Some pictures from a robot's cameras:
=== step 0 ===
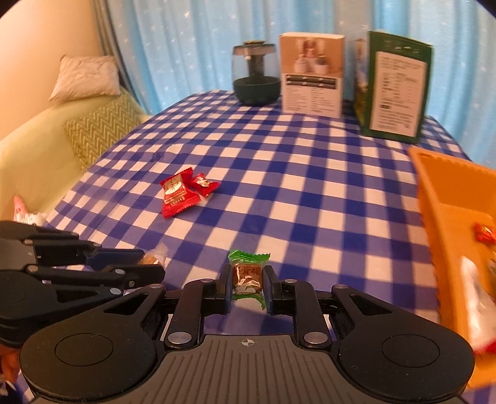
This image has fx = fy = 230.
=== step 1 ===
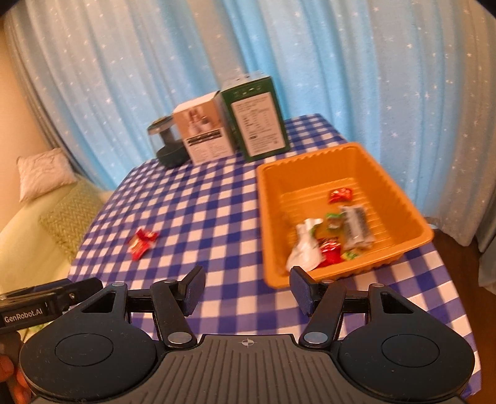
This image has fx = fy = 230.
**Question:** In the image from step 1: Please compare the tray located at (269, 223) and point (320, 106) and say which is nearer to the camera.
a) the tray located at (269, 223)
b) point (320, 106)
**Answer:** a

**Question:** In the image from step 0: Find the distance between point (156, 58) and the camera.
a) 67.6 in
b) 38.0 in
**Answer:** b

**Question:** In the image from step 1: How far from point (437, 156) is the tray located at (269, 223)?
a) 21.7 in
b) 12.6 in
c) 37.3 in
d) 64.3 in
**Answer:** c

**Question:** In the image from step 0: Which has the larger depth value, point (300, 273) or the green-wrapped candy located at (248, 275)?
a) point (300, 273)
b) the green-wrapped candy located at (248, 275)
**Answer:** a

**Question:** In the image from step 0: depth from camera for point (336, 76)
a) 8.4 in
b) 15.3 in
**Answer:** b

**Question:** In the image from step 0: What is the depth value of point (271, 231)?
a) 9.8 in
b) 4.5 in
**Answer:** a

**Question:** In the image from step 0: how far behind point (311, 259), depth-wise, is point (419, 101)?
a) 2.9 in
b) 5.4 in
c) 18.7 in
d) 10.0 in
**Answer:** a

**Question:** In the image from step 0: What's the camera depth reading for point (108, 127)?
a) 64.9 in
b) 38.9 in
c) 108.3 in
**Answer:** b

